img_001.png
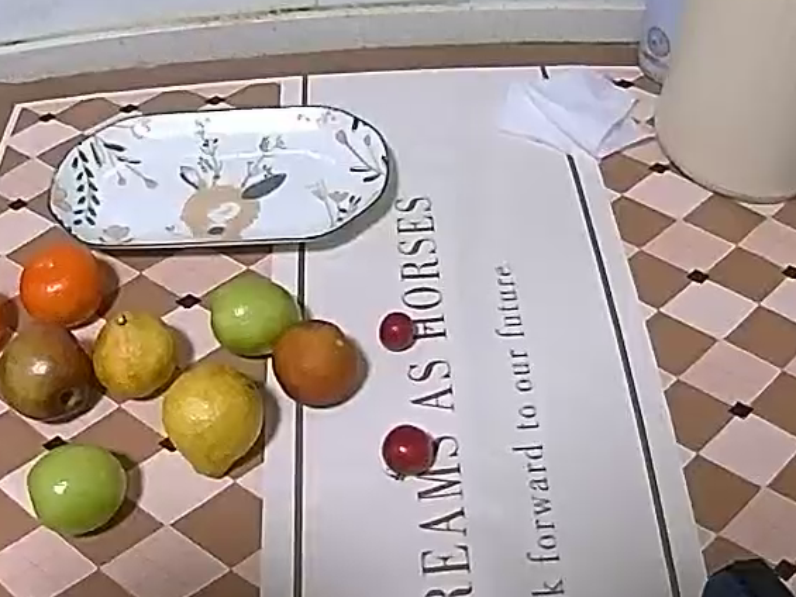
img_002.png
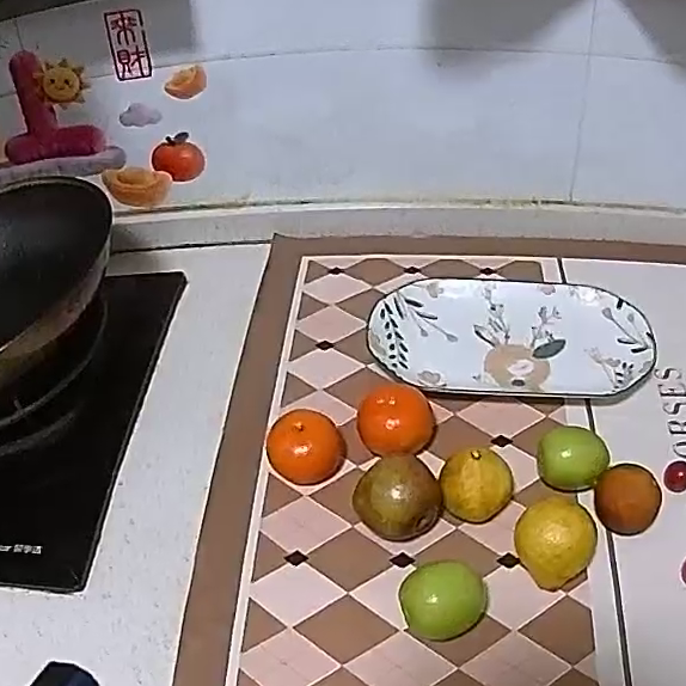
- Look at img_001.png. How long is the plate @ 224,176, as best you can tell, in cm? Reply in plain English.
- I'd put the plate @ 224,176 at 28.8 cm.
